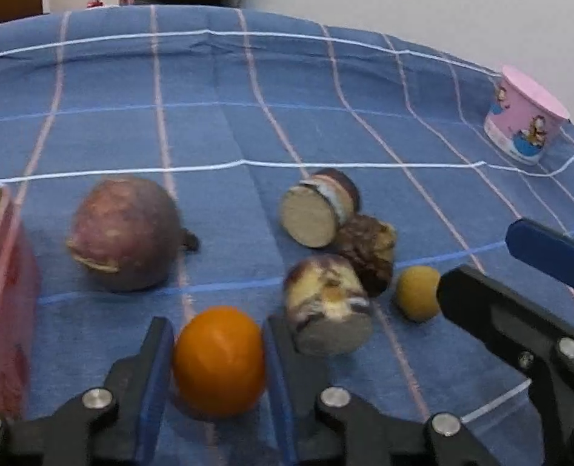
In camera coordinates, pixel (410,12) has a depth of 39.4in.
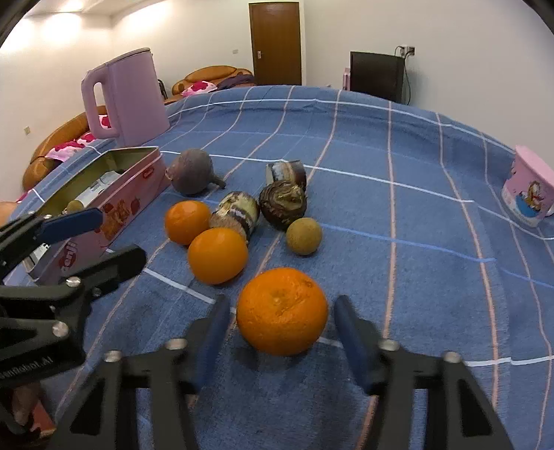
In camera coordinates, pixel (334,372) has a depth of 3.9in.
